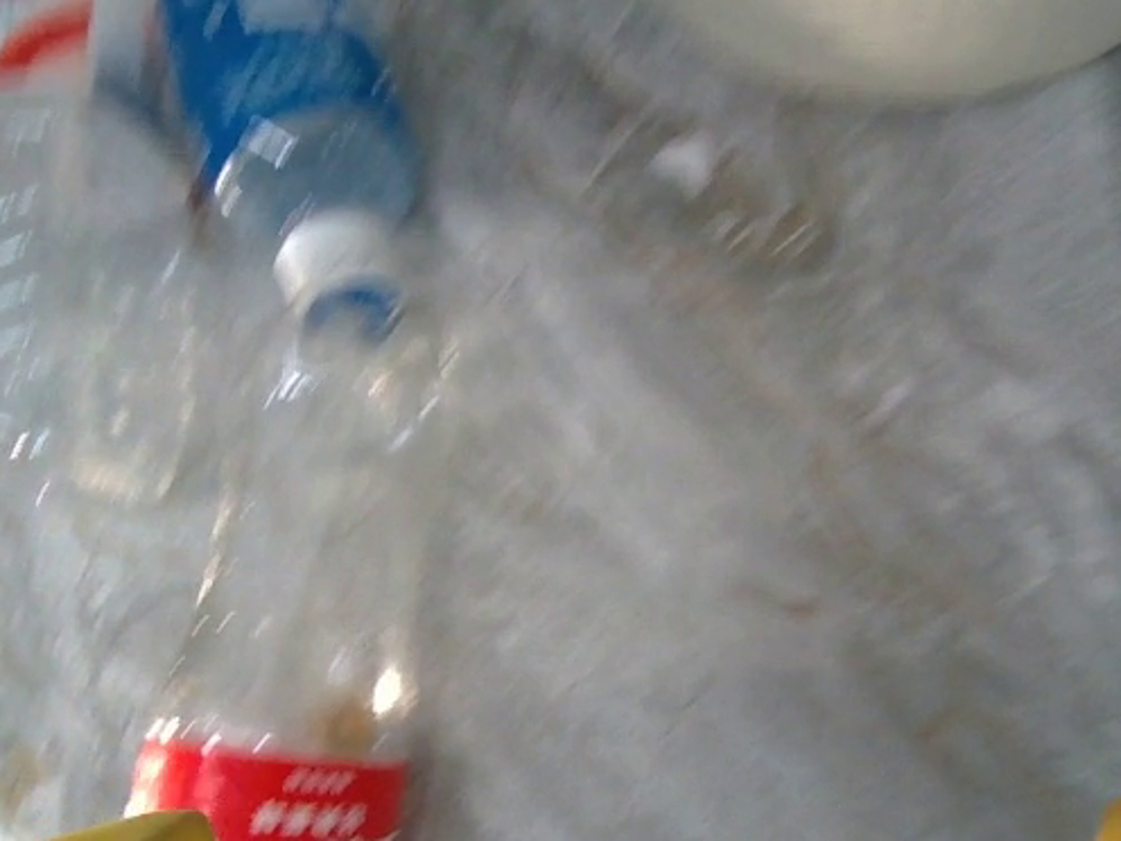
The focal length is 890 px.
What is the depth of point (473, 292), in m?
0.285
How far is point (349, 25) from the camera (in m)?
0.257
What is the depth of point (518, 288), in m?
0.284
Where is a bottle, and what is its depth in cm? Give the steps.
Position in the image: (272, 73)
Endpoints: (199, 179), (403, 113)
Size in the image = √((403 - 199)² + (179 - 113)²) = 214 px
True size ≈ 6.2 cm
Depth = focal length × true size / size in the image = 890 × 6.2 / 214 = 25.8 cm
